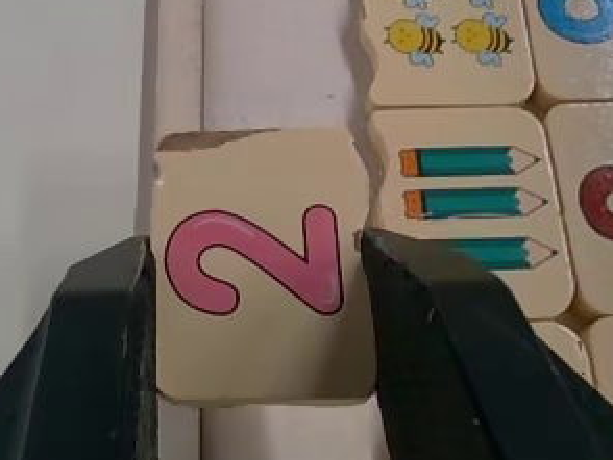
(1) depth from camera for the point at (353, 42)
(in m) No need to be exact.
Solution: 0.15 m
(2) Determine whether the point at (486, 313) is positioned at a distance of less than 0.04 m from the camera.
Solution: no
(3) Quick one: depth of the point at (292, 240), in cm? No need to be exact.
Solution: 10 cm
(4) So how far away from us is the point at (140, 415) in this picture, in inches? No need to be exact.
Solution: 3 in
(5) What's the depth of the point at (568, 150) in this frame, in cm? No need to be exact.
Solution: 14 cm
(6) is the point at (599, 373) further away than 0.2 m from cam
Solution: no
